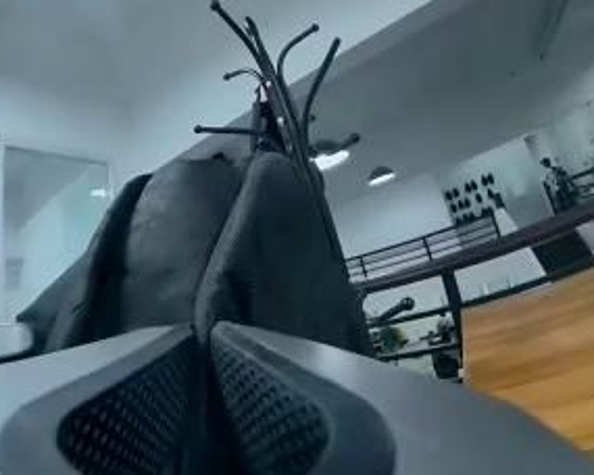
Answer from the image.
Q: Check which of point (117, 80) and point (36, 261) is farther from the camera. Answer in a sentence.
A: Of point (117, 80) and point (36, 261), the more distant from the viewpoint is point (117, 80).
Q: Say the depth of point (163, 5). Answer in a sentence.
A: As far as I can tell, point (163, 5) is 1.96 m from the camera.
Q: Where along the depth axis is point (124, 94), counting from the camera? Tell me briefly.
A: Point (124, 94) has a depth from the camera of 2.40 m.
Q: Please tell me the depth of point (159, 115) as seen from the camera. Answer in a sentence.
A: The estimated depth of point (159, 115) from the camera is 2.23 m.
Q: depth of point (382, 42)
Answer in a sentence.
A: As far as I can tell, point (382, 42) is 1.58 m from the camera.
